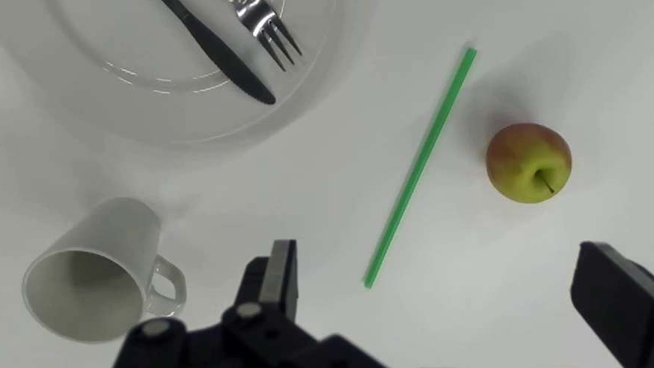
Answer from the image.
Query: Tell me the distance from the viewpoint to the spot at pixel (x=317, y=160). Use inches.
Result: 18.0 in
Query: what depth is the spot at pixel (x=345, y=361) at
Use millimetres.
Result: 91 mm
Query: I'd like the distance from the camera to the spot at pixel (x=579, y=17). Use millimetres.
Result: 418 mm
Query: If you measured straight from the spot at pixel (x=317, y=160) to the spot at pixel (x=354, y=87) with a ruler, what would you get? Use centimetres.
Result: 7.3 cm
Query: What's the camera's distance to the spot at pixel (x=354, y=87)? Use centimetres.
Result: 43.2 cm
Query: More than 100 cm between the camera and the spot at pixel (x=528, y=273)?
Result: no
